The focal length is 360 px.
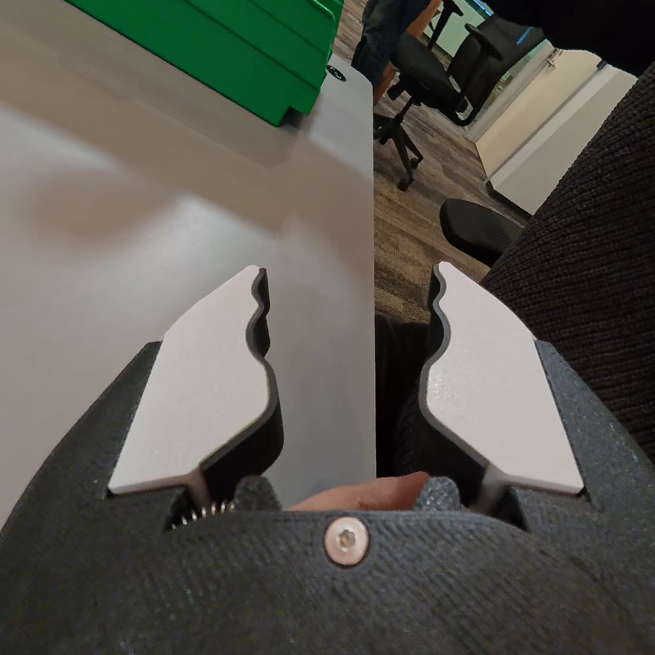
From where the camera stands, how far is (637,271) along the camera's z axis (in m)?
0.180

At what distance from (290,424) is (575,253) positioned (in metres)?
0.194

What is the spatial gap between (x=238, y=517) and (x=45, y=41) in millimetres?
319

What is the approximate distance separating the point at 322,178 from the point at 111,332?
220 mm

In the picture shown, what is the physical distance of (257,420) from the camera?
0.242ft

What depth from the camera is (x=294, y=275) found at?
232 millimetres

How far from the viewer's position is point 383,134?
6.541 feet

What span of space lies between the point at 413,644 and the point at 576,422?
49mm

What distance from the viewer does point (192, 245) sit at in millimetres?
204

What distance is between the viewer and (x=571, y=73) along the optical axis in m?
2.507

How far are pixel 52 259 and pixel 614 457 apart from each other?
205 millimetres

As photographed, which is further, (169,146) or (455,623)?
(169,146)

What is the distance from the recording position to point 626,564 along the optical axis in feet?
0.167

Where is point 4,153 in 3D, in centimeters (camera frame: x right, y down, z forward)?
(-15.4, -8.5, 17.7)

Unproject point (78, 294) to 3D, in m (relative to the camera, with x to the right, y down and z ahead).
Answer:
(-0.106, -0.016, 0.162)

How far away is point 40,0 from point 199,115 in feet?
0.404

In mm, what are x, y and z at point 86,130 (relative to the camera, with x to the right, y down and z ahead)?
(-138, -116, 208)

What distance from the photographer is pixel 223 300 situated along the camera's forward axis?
108mm

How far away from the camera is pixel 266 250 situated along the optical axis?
23.1cm

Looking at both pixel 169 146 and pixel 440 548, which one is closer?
pixel 440 548
